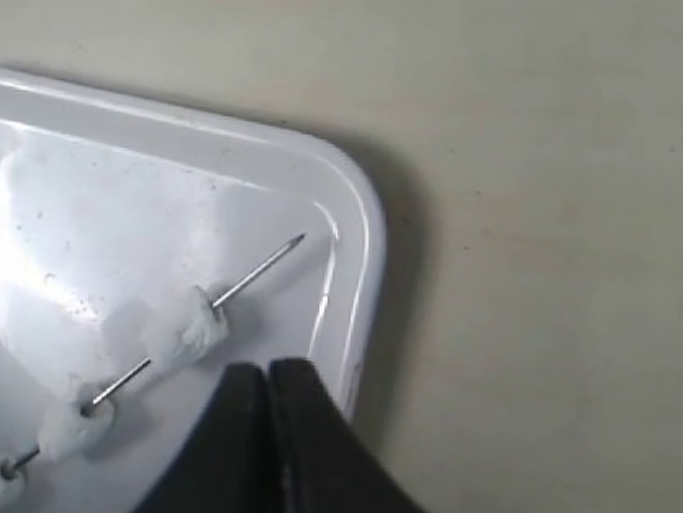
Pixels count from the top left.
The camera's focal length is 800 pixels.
[request] Quick one: fingertip distance to the tray seen at (63,205)?
A. 19 centimeters
B. 74 centimeters
C. 37 centimeters
[reply] A.
[request] Could you tell me how far to the left or right the thin metal skewer seen at (9,469) is from the fingers?
A. right 9 centimeters
B. left 9 centimeters
[reply] B.
[request] gripper pushed 27 centimeters where it points... still short of the thin metal skewer seen at (9,469)?
A. Yes
B. No
[reply] B.
[request] Looking through the wrist camera, do I go up or down to face the thin metal skewer seen at (9,469) head-on?
A. up
B. down
[reply] B.
